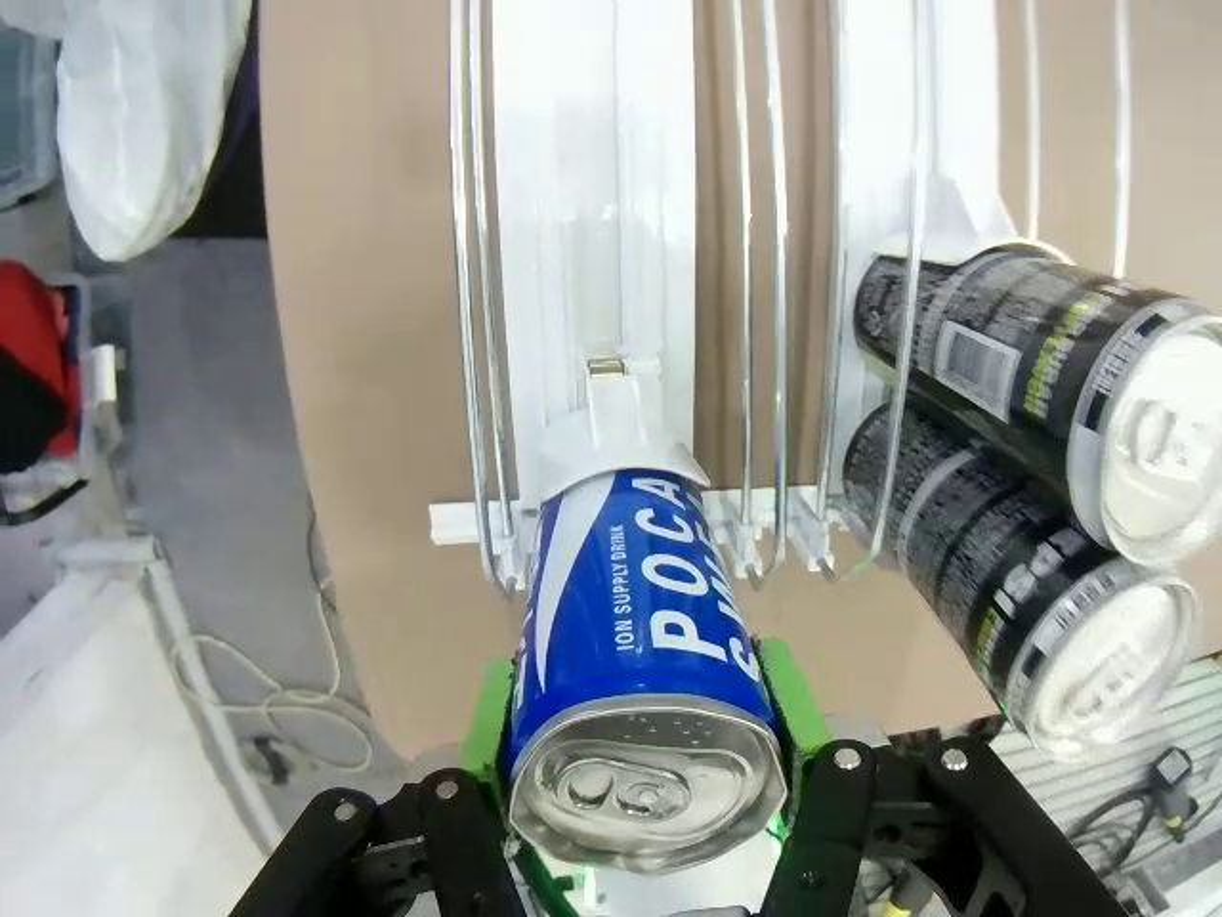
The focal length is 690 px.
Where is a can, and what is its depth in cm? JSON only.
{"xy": [642, 763], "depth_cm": 10.6}
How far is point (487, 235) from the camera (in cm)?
22.3
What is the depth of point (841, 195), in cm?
21.6
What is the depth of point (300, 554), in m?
1.277
